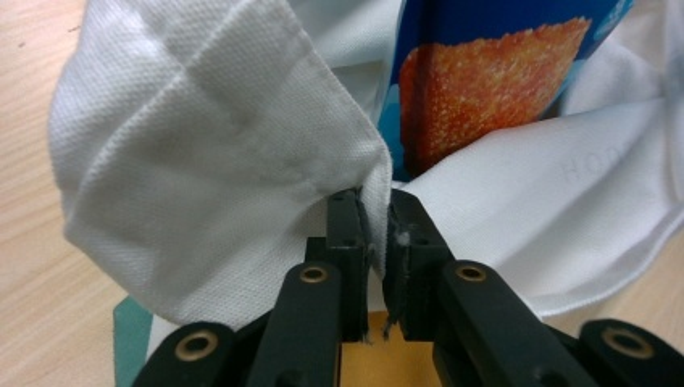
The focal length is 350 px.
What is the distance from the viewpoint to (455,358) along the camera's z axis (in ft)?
0.219

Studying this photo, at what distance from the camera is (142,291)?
0.282 ft

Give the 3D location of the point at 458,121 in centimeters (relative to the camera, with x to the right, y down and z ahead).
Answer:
(4.9, -3.1, 14.8)

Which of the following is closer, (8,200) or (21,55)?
(8,200)

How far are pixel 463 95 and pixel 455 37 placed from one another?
1.03 inches

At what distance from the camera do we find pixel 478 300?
0.060 metres

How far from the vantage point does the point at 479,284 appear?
0.064 meters

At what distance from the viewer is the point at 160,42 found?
0.069 metres

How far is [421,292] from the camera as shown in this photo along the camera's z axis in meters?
0.075

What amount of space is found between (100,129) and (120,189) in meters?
0.013

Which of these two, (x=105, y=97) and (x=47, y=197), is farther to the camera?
(x=47, y=197)

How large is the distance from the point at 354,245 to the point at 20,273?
0.176 m

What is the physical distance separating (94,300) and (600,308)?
24.2 centimetres

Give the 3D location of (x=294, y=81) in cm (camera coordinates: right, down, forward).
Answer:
(-1.1, -2.6, 8.1)

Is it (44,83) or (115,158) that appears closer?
(115,158)

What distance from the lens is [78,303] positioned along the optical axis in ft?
0.514

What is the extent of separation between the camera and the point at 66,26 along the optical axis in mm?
244
